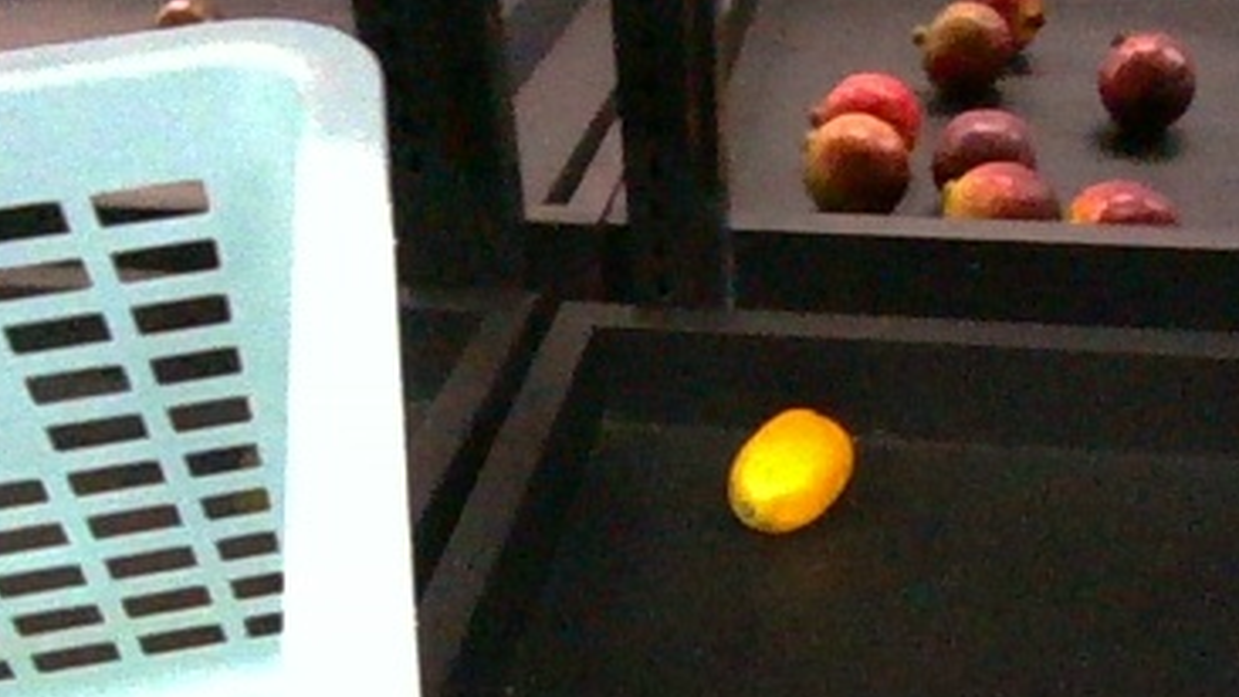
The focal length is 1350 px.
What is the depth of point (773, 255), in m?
0.85
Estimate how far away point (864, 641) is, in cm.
68.7
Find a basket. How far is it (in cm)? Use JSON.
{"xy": [45, 519], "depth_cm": 35.9}
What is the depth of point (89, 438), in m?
0.35
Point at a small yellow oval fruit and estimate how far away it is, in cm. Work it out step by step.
Location: (787, 468)
Edges: (750, 433), (827, 510)
Apparent size = sqrt((827 - 750)^2 + (510 - 433)^2) = 109 px
True size ≈ 6.3 cm
Depth = focal length * true size / apparent size = 1350 * 6.3 / 109 = 78.0 cm
